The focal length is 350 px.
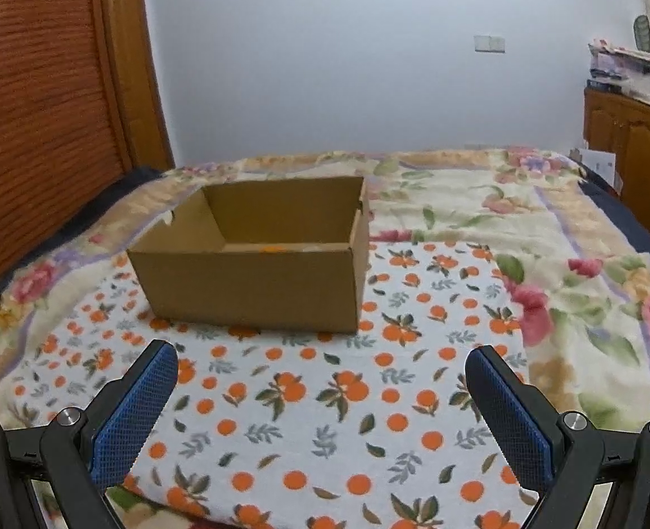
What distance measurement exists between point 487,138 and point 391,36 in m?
0.764

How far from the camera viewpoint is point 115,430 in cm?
6.8

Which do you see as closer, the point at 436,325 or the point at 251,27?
the point at 436,325

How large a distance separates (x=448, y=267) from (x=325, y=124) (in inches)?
60.85

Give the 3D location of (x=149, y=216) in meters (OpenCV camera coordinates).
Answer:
(-0.466, -0.123, 0.835)

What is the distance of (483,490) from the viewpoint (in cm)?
23.3

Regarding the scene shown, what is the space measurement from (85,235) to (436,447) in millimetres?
846

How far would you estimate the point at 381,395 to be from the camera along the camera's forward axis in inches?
13.57

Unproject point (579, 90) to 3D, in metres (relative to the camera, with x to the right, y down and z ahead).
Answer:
(1.445, -0.951, 1.376)

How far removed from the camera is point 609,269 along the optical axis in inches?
18.08

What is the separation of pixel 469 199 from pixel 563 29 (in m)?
1.519

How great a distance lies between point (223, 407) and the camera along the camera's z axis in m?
0.347

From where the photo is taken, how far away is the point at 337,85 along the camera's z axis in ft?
5.579

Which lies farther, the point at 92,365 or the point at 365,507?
the point at 92,365

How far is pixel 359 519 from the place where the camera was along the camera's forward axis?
9.14 inches

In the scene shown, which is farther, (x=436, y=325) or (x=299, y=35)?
(x=299, y=35)

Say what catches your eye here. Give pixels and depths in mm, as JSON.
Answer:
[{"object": "floral blanket", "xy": [611, 293], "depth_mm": 423}, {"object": "cloth", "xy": [331, 434], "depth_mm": 311}]

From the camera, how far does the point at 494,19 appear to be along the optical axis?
1.317 meters
